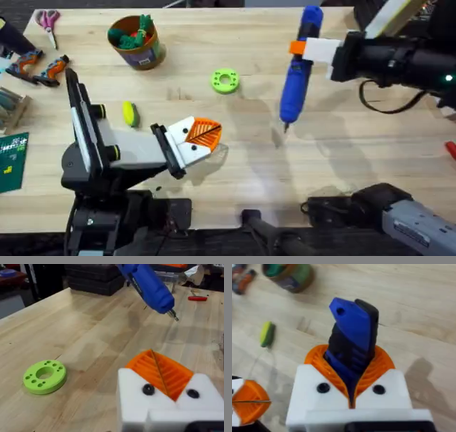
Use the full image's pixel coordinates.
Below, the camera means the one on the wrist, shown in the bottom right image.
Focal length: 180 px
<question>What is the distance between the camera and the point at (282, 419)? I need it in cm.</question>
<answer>49</answer>
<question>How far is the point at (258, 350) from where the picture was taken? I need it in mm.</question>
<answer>623</answer>
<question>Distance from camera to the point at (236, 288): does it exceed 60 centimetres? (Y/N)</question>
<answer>Y</answer>
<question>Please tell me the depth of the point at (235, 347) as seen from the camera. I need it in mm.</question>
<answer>682</answer>
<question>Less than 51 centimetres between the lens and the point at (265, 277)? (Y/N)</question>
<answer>N</answer>
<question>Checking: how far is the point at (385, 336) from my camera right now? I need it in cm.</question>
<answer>45</answer>
